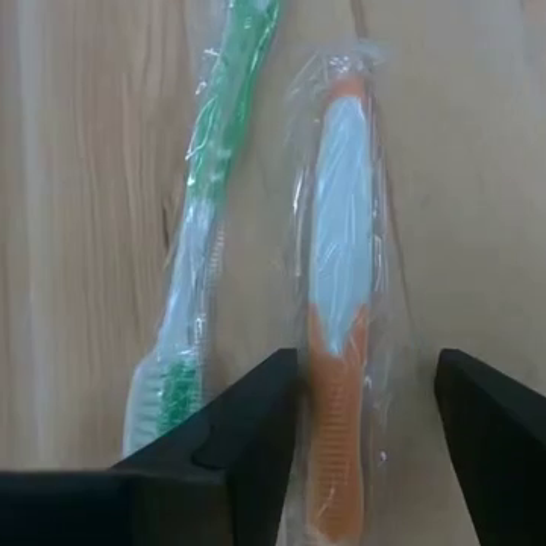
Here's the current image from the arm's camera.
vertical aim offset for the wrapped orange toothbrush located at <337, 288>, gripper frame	1.7cm up
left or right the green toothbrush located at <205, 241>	Left
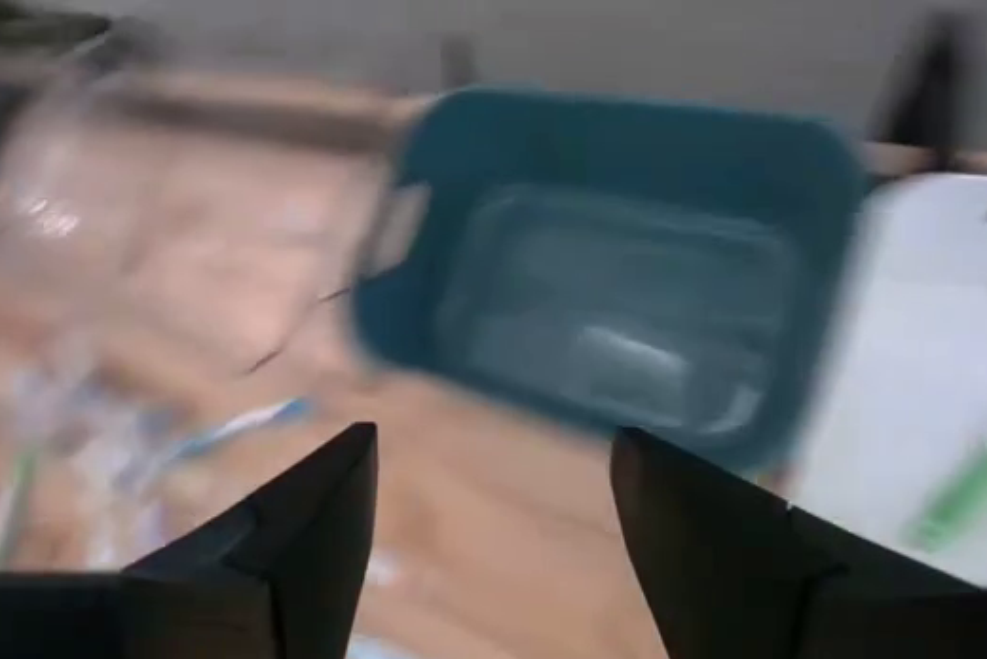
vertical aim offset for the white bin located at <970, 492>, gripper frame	8.8cm down
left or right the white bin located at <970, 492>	Right
